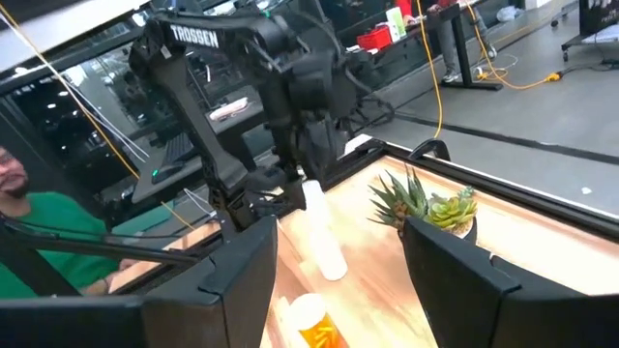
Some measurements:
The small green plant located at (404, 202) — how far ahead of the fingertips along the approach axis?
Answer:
About 10.9 inches, forward only.
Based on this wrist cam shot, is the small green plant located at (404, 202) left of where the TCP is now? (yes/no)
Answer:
no
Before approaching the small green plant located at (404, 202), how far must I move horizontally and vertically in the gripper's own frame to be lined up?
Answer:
Move the gripper 4.1 inches to the right and 4.9 inches down.
